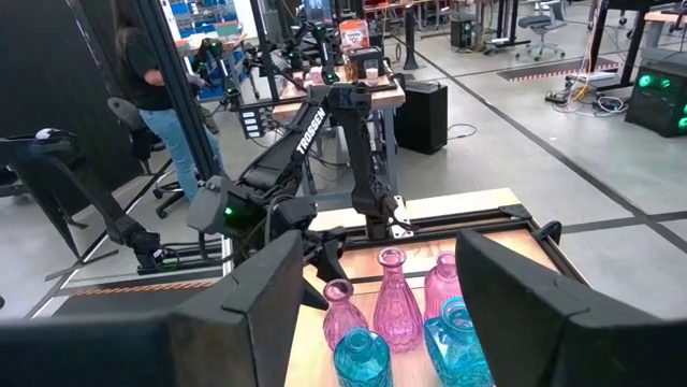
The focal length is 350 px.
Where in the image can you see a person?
(161, 97)

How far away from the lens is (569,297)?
0.07 metres

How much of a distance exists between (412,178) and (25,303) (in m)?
2.68

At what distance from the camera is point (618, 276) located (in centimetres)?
173.2

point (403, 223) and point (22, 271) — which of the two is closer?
point (403, 223)

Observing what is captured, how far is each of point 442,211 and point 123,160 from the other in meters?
3.09

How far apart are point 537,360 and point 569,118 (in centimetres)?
395.5

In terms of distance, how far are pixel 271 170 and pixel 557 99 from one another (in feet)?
13.36

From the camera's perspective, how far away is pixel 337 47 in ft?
8.01

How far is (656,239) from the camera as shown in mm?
1911

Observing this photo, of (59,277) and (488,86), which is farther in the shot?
(488,86)

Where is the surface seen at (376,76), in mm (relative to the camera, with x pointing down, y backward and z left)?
(-716, -2185, -216)

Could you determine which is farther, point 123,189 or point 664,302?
point 123,189

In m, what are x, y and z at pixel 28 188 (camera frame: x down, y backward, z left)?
(-0.017, -2.140, 1.933)

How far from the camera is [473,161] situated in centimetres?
288.0

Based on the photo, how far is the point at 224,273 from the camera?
0.85m

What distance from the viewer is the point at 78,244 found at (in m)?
2.55

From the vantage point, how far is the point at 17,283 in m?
2.26
